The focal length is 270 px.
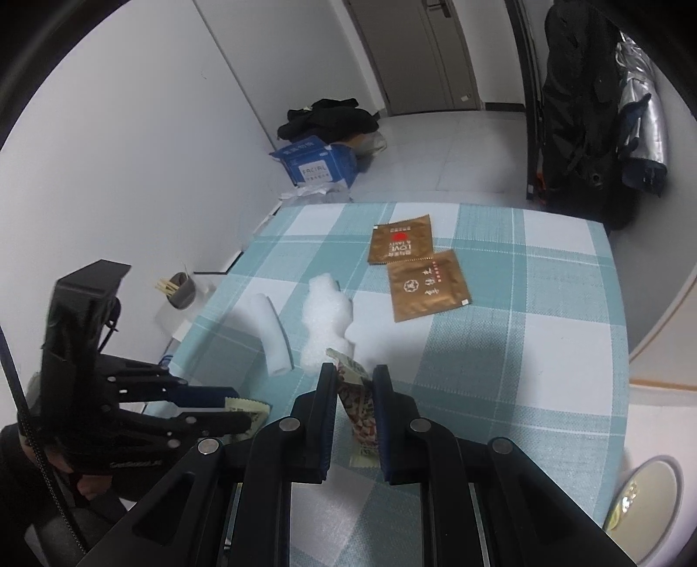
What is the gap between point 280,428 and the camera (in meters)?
0.074

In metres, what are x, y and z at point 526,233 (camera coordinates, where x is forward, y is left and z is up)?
(0.201, -0.154, 0.061)

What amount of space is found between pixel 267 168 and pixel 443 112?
5.034 ft

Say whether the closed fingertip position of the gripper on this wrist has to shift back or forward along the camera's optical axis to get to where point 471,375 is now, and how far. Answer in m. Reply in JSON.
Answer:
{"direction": "forward", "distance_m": 0.026}

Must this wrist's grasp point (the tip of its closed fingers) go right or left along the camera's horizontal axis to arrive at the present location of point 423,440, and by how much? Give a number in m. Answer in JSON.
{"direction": "right", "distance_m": 0.019}

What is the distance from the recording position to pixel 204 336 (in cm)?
26.9

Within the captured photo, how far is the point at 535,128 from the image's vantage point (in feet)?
1.796

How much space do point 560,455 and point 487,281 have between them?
5.41 inches

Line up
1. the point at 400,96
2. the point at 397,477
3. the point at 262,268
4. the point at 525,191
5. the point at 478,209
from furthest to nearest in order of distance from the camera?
the point at 400,96 > the point at 525,191 > the point at 262,268 > the point at 478,209 > the point at 397,477

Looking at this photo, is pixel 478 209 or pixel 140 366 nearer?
pixel 140 366

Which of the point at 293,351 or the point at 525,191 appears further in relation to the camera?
the point at 525,191

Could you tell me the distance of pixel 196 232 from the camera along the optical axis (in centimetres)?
85.8

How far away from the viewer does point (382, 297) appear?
0.715ft

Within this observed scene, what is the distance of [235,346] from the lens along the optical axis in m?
0.242

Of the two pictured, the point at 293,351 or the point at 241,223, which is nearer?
the point at 293,351

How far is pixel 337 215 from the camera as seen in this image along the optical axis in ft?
1.030

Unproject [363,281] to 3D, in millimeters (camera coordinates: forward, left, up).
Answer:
(236, -7, 18)

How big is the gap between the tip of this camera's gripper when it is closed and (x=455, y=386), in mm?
69

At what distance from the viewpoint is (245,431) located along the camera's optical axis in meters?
0.165

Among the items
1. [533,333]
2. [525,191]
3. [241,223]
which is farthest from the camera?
[241,223]

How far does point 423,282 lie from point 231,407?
179mm

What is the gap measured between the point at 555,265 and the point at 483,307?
0.253ft

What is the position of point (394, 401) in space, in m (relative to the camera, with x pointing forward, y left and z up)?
(0.088, -0.014, -0.034)

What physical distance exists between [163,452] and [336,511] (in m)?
0.108

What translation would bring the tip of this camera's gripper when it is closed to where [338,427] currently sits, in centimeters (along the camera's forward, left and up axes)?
(3.7, 1.2, -4.7)

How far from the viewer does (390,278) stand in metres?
0.226

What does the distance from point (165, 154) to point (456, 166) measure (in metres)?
1.212
